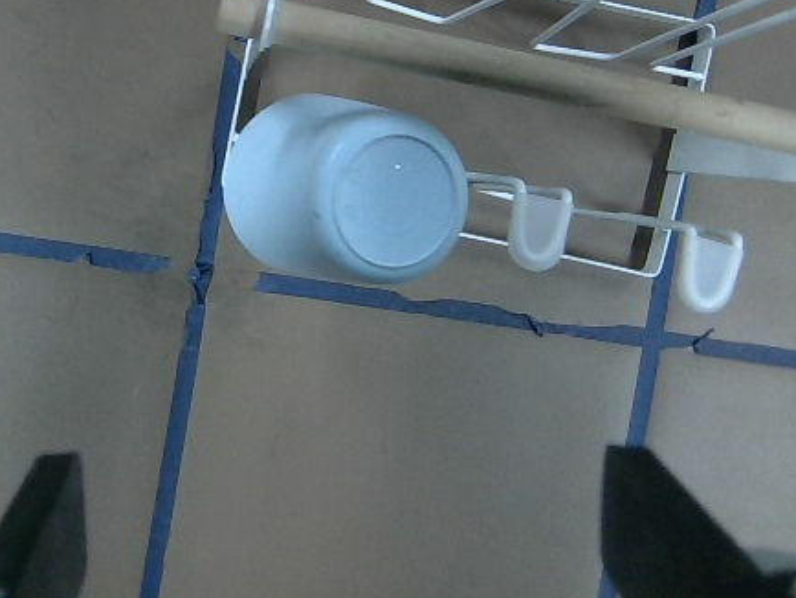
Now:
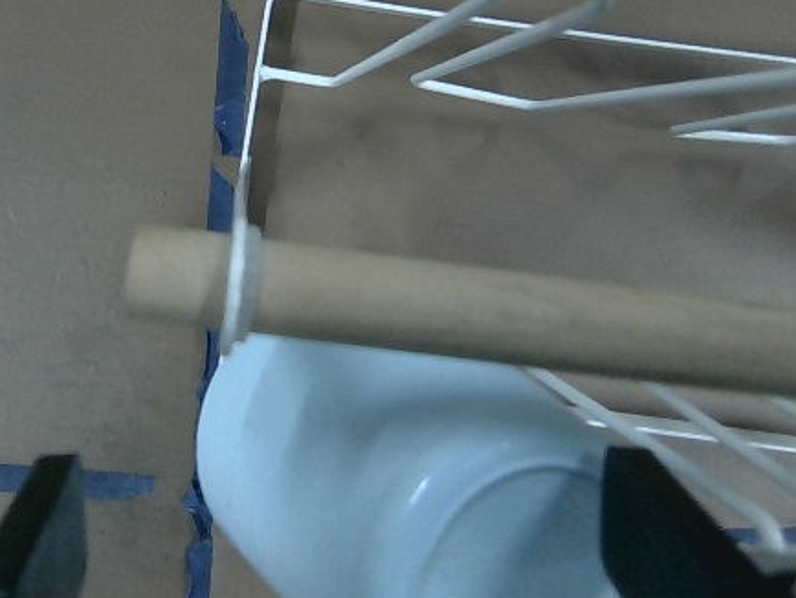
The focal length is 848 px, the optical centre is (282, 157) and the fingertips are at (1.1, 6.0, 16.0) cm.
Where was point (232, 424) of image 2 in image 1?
[246, 155]
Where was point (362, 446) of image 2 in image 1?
[317, 135]
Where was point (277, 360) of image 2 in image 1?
[272, 118]
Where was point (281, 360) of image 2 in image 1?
[274, 117]
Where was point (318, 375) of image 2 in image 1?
[294, 118]
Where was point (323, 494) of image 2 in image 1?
[296, 159]
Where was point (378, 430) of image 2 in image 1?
[326, 125]
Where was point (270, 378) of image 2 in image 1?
[268, 127]
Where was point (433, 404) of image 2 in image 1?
[354, 114]
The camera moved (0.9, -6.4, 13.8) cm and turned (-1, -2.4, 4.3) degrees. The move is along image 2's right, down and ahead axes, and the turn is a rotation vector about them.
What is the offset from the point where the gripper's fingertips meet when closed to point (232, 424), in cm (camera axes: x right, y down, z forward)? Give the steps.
Same point in image 1: (246, 155)
Lens distortion: small
Without the rotation = (246, 155) rotated by (1, 2.4, -4.3) degrees = (281, 142)
Parallax in y = 142 − 424 = -282 px
Pixels from centre = 142 − 157 = -15 px
Depth = (focal length × move down − pixels from centre × move ahead) ÷ parallax = (848 × (-6.4) − (-15) × 13.8) ÷ (-282) = (-5427.2 − (-207)) ÷ (-282) = -5220.2 ÷ (-282) = 18.5 cm
Right of the camera = (x − centre x) × depth ÷ focal length = (232 − 282) × 18.5 ÷ 848 = -1.1 cm
Down from the camera = (y − centre y) × depth ÷ focal length = (424 − 157) × 18.5 ÷ 848 = 5.8 cm
From the fingertips = (right, down, depth) − fingertips = (-1.1, 5.8, 18.5) − (1.1, 6.0, 16.0) = (-2.2, -0.2, 2.5) cm
Between the fingers? no
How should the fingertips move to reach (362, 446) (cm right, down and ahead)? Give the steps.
Same point in image 1: (317, 135)
Lens distortion: small
Without the rotation = (317, 135) rotated by (1, 2.4, -4.3) degrees = (350, 116)
Parallax in y = 116 − 446 = -330 px
Pixels from centre = 116 − 157 = -41 px
Depth = (focal length × move down − pixels from centre × move ahead) ÷ parallax = (848 × (-6.4) − (-41) × 13.8) ÷ (-330) = (-5427.2 − (-565.8)) ÷ (-330) = -4861.4 ÷ (-330) = 14.7 cm
Right of the camera = (x − centre x) × depth ÷ focal length = (362 − 282) × 14.7 ÷ 848 = 1.4 cm
Down from the camera = (y − centre y) × depth ÷ focal length = (446 − 157) × 14.7 ÷ 848 = 5.0 cm
From the fingertips = (right, down, depth) − fingertips = (1.4, 5.0, 14.7) − (1.1, 6.0, 16.0) = (0.3, -1.0, -1.3) cm
Between the fingers? maybe
